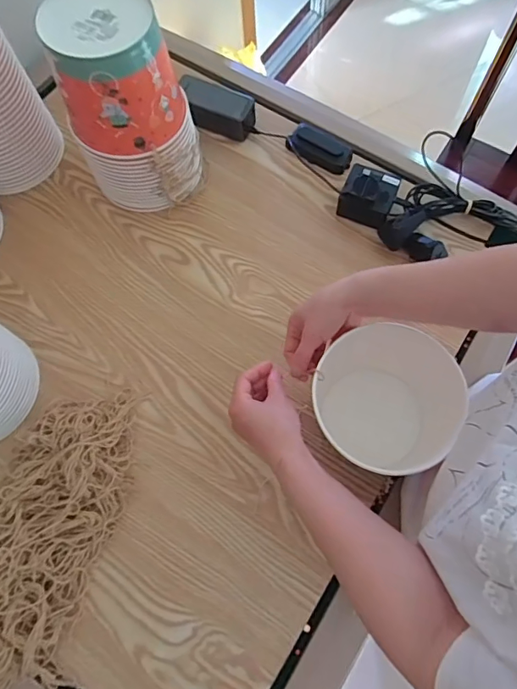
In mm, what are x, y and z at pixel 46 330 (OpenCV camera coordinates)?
(-293, -20, 684)

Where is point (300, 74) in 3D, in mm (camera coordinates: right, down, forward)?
(179, -1129, 1965)

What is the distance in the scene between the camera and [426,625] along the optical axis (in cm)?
36.6

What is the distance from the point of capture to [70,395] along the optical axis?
25.47 inches

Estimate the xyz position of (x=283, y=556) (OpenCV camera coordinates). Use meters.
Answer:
(0.031, 0.253, 0.576)

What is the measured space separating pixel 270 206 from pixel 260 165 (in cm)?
8.3

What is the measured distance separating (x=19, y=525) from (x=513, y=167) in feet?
4.182

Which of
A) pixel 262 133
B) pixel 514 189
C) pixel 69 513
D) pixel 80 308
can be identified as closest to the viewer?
pixel 69 513

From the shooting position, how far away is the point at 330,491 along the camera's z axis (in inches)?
17.67

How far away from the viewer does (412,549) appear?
0.413 meters

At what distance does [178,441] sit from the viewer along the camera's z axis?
62.5 centimetres

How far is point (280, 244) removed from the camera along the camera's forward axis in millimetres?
720

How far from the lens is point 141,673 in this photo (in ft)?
1.768

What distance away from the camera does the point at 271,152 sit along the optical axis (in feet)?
2.567

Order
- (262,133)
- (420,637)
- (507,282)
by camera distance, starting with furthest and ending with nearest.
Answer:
(262,133) > (507,282) > (420,637)

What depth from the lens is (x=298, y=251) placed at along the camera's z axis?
718 mm

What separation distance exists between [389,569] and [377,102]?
6.922ft

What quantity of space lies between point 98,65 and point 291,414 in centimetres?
43.1

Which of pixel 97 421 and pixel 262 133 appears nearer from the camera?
pixel 97 421

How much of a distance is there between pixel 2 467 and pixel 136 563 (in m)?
0.207

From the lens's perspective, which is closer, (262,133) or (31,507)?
(31,507)

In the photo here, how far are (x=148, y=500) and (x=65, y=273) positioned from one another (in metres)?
0.350

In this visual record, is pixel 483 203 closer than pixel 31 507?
No
